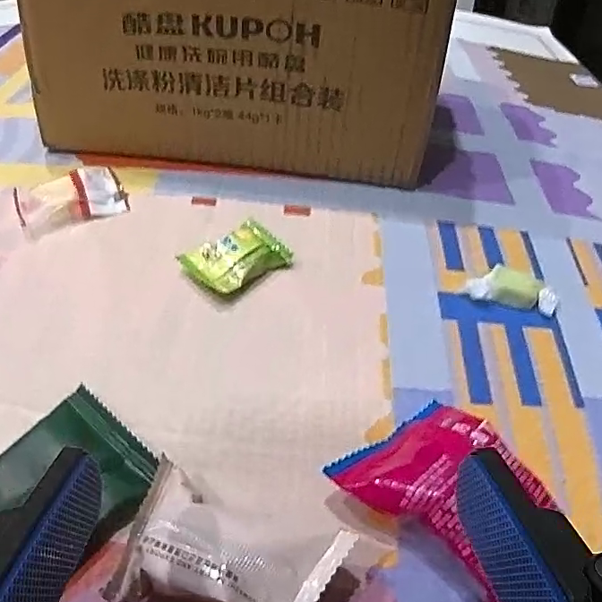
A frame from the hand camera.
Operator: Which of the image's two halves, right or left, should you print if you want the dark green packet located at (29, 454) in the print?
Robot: left
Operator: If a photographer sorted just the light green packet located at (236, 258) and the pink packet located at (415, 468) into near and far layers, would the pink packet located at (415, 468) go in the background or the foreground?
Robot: the foreground
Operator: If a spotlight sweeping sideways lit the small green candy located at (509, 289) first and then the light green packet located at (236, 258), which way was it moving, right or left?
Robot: left
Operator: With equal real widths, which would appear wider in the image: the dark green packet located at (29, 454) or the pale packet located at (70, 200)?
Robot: the dark green packet
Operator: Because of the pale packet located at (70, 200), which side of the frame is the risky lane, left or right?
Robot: left
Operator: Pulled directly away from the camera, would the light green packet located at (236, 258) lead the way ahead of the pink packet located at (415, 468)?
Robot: yes
